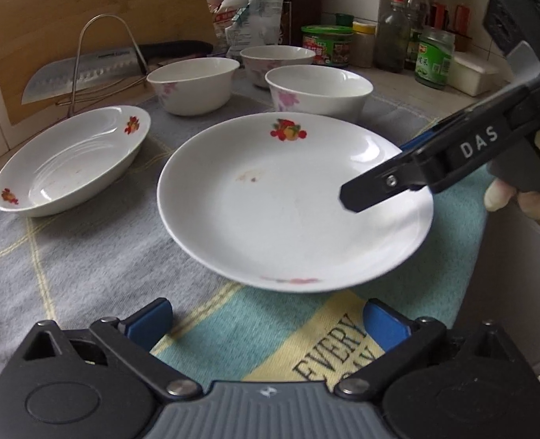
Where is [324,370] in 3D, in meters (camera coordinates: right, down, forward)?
(0.027, 0.073, 0.128)

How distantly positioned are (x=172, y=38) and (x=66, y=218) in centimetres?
33.6

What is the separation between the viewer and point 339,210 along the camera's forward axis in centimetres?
20.5

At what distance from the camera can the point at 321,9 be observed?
0.56m

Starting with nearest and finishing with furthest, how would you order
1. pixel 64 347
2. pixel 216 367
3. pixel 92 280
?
pixel 64 347, pixel 216 367, pixel 92 280

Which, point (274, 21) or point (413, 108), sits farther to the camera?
point (274, 21)

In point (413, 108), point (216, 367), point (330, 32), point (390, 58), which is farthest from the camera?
point (390, 58)

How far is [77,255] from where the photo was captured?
0.18 m

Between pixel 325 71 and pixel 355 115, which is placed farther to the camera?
pixel 325 71

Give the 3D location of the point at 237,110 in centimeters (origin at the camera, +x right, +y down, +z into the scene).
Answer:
(-4.0, -13.5, 34.3)

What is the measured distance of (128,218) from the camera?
0.20 meters

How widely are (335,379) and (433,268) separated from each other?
0.336ft

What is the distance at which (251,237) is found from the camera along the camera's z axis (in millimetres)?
186

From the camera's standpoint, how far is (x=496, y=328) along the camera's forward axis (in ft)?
0.23

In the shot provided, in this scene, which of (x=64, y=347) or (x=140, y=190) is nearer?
(x=64, y=347)

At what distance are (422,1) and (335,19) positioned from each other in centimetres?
22.4

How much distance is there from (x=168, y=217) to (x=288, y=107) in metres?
0.16

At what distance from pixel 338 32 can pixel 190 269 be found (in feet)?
1.68

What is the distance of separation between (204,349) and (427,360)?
0.10 meters

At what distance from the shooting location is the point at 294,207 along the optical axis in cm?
20.7

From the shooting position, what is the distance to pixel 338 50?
1.596 feet

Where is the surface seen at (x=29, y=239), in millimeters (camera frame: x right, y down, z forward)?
(-203, 15, 186)

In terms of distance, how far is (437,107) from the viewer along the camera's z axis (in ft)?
1.32
